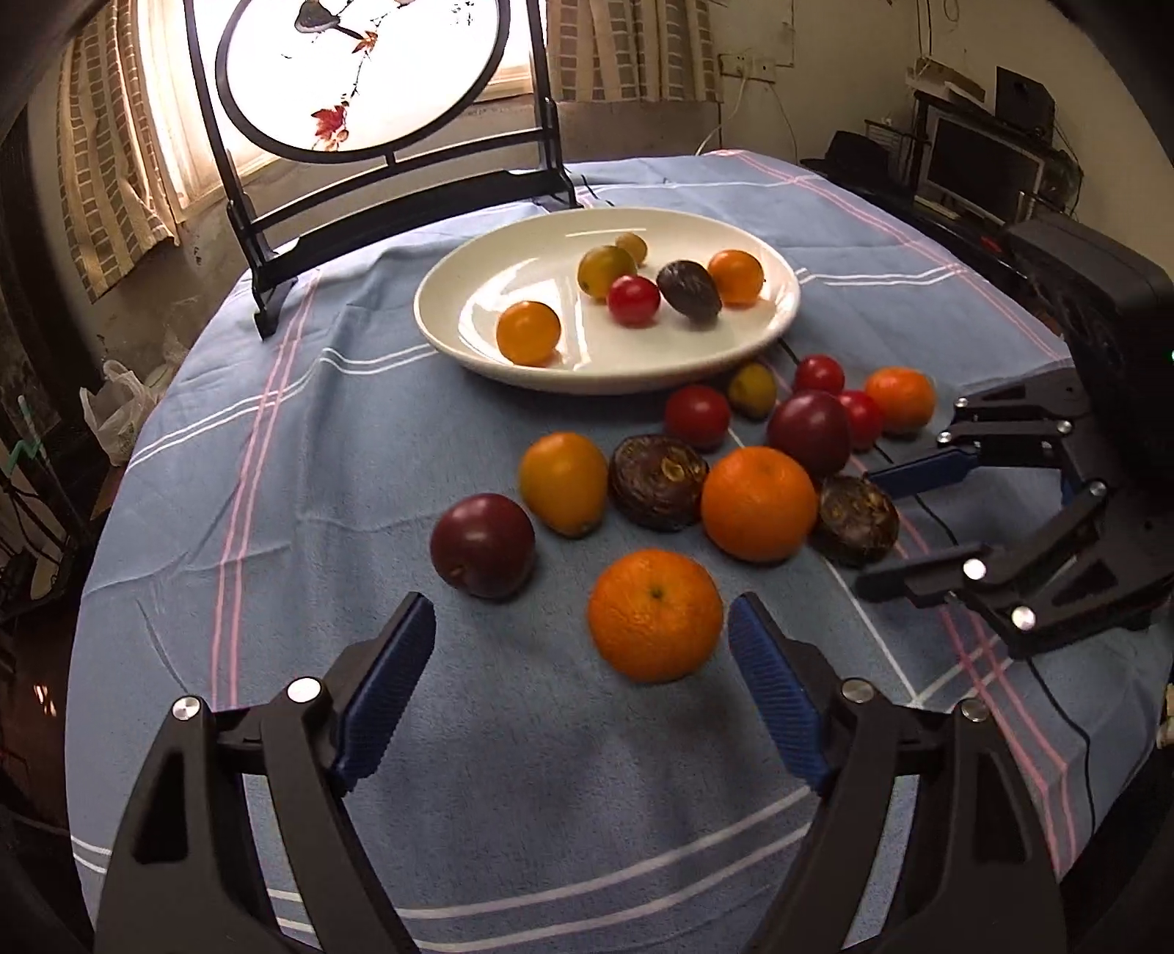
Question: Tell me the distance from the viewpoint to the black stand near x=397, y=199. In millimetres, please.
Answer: About 379 millimetres from the camera.

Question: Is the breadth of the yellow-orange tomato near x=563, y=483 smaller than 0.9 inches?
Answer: No

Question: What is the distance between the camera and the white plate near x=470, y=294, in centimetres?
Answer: Close to 30.3 centimetres.

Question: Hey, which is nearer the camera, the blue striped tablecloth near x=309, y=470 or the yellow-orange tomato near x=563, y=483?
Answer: The yellow-orange tomato is closer.

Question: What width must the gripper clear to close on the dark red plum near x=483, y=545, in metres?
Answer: About 0.038 metres, judging by the image.

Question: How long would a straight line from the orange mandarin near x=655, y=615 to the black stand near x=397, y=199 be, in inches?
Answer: Best guess: 18.6 inches.

